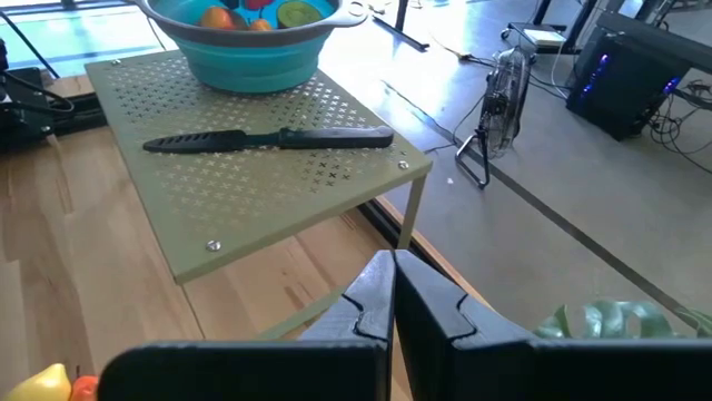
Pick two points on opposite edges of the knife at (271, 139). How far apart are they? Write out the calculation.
Physical span ≈ 21.7 cm
Edge pixels: (145, 143), (393, 136)
Apparent span = sqrt((393 - 145)^2 + (143 - 136)^2) = 248 px
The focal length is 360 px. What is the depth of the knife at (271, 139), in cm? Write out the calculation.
Depth = focal length * physical span / apparent span = 360 * 21.7 / 248 = 31.5 cm
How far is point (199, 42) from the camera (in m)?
0.309
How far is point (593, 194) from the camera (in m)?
1.953
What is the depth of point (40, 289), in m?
0.363
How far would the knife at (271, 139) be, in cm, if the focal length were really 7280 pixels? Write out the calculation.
Depth = focal length * physical span / apparent span = 7280 * 21.7 / 248 = 637.0 cm
